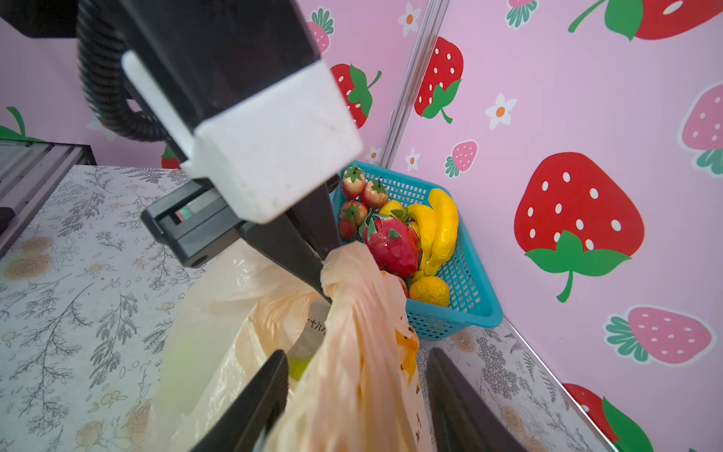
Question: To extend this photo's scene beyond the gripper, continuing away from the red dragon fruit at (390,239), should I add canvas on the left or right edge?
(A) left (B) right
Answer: A

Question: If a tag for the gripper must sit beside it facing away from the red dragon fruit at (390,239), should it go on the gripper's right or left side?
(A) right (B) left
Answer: B

